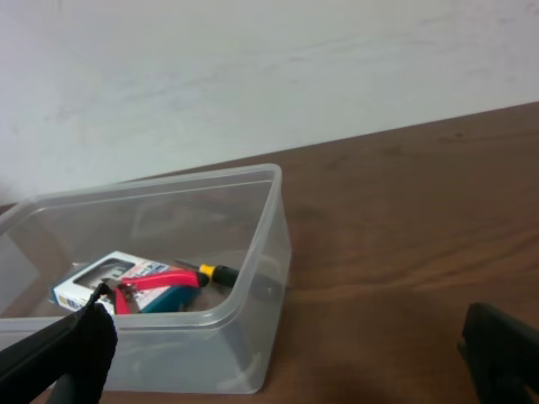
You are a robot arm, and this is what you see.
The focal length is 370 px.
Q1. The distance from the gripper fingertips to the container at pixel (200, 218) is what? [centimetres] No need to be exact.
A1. The distance separating the container from the fingertips is 32 centimetres.

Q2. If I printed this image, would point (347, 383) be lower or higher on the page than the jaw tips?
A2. In the image, point (347, 383) appears lower than the jaw tips.

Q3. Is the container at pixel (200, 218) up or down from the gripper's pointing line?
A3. In the gripper's own frame, the vertical direction toward the container at pixel (200, 218) is down.

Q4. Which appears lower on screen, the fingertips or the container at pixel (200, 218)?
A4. In the camera image, the fingertips appear lower than the container at pixel (200, 218).

